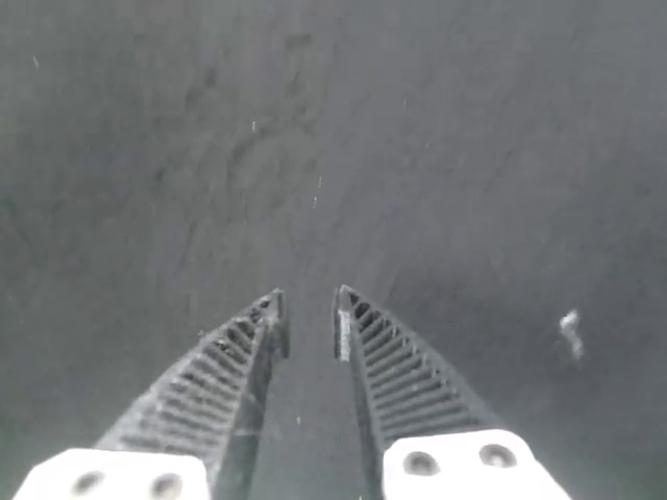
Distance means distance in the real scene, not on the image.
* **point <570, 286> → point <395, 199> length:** 0.08 meters
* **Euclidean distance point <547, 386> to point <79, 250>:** 0.19 meters
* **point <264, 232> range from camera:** 0.19 meters
